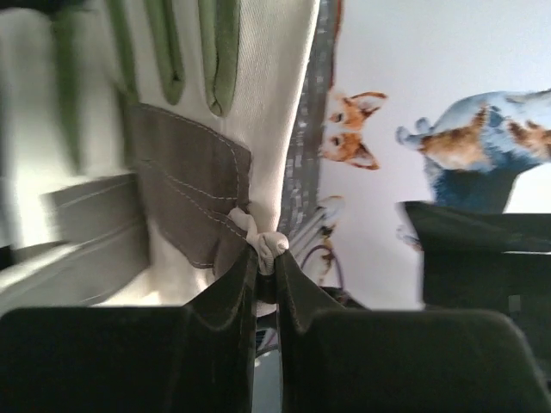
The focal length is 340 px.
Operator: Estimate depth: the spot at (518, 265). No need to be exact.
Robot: 20 cm
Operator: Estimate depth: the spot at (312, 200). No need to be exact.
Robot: 64 cm
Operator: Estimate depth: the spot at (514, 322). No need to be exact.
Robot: 19 cm
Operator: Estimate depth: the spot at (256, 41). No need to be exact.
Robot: 14 cm
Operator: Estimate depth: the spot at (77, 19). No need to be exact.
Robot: 18 cm
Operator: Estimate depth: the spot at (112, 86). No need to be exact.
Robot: 21 cm
